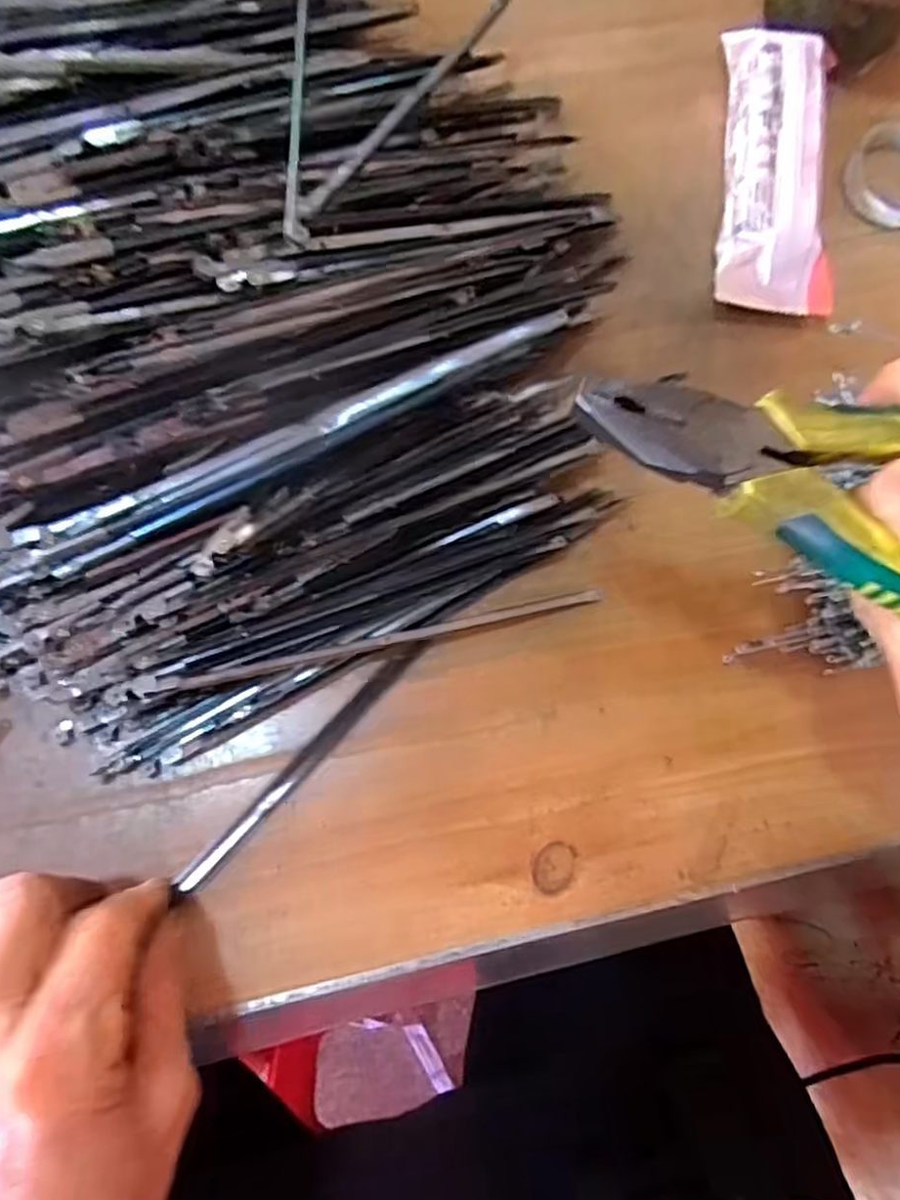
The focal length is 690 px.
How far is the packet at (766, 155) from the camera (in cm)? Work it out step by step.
Opposite edges: (773, 31), (772, 315)
Real span ≈ 12.5 cm
Span in the image = √((773 - 772)² + (315 - 31)²) = 284 px
Depth = focal length · real span / span in the image = 690 · 12.5 / 284 = 30.4 cm
